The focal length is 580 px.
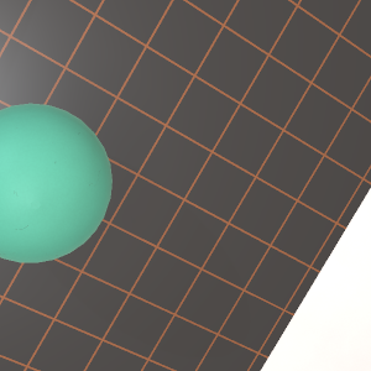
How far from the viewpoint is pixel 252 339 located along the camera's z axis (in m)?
0.32

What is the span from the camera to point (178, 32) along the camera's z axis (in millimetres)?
271

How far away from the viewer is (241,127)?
291 millimetres

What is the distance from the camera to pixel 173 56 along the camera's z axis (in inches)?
10.74

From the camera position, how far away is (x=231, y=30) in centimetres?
27.7

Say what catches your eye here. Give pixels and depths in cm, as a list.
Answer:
- ball (31, 183): 20.6 cm
